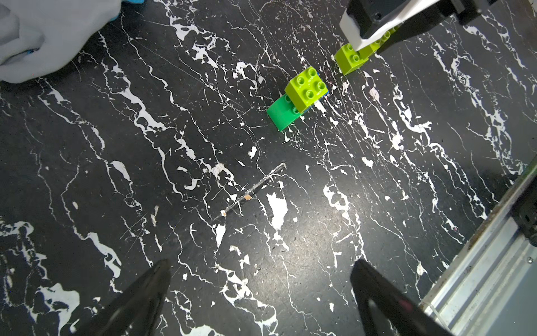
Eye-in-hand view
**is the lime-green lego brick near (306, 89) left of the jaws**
No.

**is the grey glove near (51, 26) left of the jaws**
Yes.

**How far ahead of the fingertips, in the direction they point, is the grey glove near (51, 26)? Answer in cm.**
16.2 centimetres.

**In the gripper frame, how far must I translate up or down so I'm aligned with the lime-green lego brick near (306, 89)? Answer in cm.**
6.6 centimetres up.

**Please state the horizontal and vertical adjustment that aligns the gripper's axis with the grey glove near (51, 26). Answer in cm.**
21.0 centimetres left, then 12.0 centimetres up.

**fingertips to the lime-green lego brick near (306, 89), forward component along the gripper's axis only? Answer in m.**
0.145 metres.

